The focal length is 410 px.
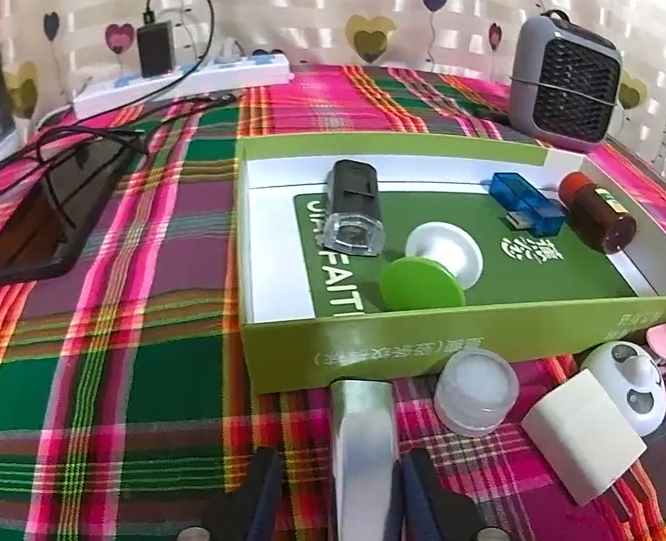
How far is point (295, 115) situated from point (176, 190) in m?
0.14

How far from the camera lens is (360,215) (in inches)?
7.26

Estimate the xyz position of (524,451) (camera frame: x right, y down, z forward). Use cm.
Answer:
(6.8, 6.1, 12.2)

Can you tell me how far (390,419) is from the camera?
0.383ft

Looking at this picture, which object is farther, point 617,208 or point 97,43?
point 97,43

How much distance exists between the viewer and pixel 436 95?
44.8cm

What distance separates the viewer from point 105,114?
1.286 ft

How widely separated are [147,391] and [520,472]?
0.14 metres

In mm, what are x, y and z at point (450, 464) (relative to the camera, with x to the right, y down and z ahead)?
(39, 62, 119)

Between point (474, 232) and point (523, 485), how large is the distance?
0.457 feet

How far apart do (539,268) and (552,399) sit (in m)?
0.10

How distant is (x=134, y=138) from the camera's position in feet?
0.94

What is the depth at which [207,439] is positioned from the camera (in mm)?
122

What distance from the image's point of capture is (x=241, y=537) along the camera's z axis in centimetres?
6.8

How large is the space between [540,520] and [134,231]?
23.3 cm

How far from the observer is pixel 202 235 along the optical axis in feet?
0.67

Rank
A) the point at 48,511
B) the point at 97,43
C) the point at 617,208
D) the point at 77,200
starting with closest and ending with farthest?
the point at 48,511, the point at 617,208, the point at 77,200, the point at 97,43

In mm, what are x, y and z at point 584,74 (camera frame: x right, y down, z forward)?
(231, -200, 306)

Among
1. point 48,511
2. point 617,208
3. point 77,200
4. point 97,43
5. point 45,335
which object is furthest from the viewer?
point 97,43

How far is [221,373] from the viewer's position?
0.468 ft

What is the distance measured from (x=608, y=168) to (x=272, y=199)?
1.127ft

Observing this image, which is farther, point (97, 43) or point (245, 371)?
point (97, 43)

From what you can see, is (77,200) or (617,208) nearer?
(617,208)
